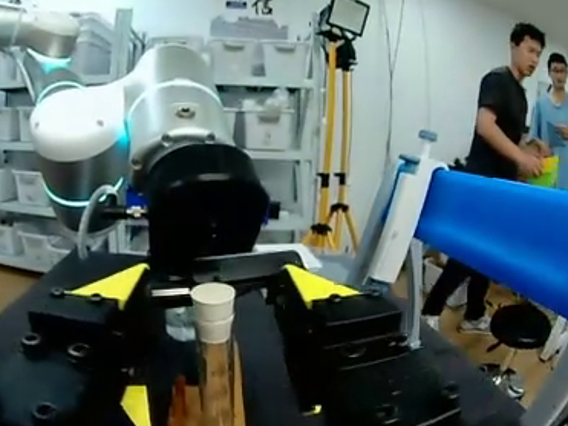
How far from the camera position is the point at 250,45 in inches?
66.46

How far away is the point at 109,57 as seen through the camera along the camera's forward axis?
1730 mm

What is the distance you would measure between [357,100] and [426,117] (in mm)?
726

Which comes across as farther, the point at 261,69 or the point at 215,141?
the point at 261,69

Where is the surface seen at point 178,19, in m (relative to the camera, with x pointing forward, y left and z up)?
(1.992, 0.748, 1.432)

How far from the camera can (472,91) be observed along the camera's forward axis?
269.5 centimetres

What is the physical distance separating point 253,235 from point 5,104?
2781 millimetres

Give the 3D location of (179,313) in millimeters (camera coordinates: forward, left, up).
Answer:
(419, 137, -144)

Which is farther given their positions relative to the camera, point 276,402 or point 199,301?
point 276,402

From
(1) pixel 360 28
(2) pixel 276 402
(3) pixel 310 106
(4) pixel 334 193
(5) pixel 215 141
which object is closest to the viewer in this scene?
(5) pixel 215 141

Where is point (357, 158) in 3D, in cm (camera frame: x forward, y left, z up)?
(252.5, -59.6, 41.4)

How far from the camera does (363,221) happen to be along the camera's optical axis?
264.9cm

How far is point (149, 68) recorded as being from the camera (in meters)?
0.295

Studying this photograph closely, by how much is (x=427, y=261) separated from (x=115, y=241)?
239.5 centimetres

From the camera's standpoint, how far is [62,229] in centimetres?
183.9

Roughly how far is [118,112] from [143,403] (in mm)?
258

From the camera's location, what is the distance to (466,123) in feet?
8.993

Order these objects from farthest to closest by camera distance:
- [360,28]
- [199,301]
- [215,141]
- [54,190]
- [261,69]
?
[261,69]
[360,28]
[54,190]
[215,141]
[199,301]

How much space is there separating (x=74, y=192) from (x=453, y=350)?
54.4 cm

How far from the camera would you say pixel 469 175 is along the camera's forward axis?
246 millimetres

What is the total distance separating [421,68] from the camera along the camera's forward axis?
8.248 feet

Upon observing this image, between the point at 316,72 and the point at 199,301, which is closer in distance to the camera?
the point at 199,301

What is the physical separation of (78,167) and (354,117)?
7.955ft
